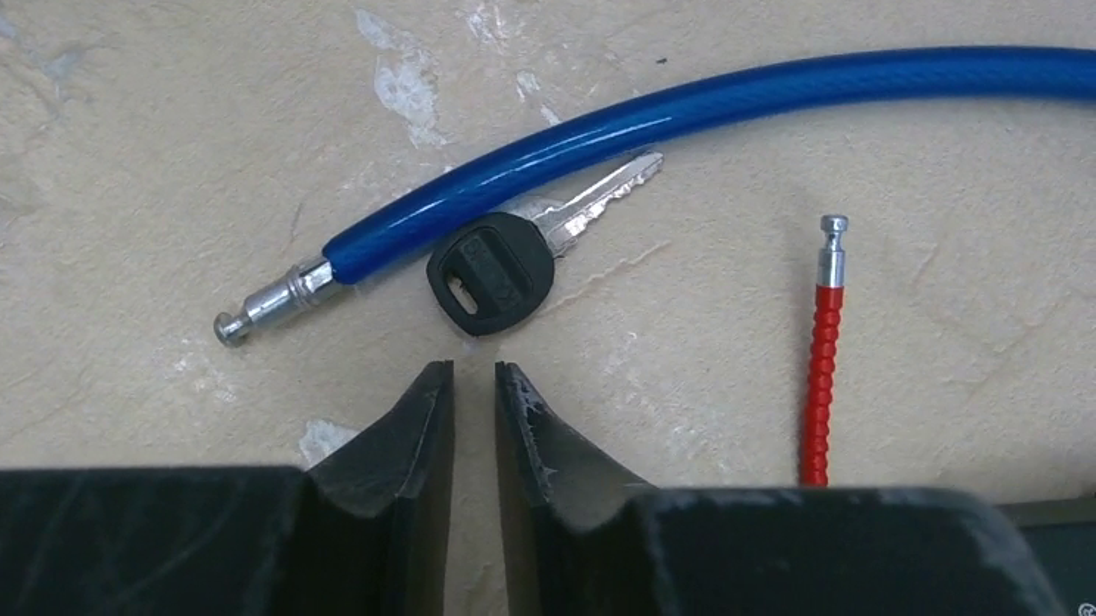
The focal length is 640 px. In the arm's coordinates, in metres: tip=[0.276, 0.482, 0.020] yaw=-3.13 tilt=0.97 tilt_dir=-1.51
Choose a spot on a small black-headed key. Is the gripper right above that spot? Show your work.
Small black-headed key: pixel (491, 263)
Where the gripper would land: (476, 383)
Offset right in the picture ≈ 0.004 m
Offset up in the picture ≈ 0.028 m
Picture right, in the arm's axes = (cos(yaw), sin(yaw)) = (cos(-3.13), sin(-3.13)) = (-1.000, -0.012)
Picture up, in the arm's axes = (-sin(yaw), cos(yaw)) = (0.012, -1.000)
Move = offset right × picture right + offset up × picture up = 0.004 × (-1.000, -0.012) + 0.028 × (0.012, -1.000) = (-0.004, -0.028) m
Goal = tip + move = (0.276, 0.482) + (-0.004, -0.028) = (0.272, 0.454) m
Distance to move = √((-0.004)² + (-0.028)²) = 0.028 m
Lined up (within 0.02 m)? 0.028 ≥ 0.02, so no
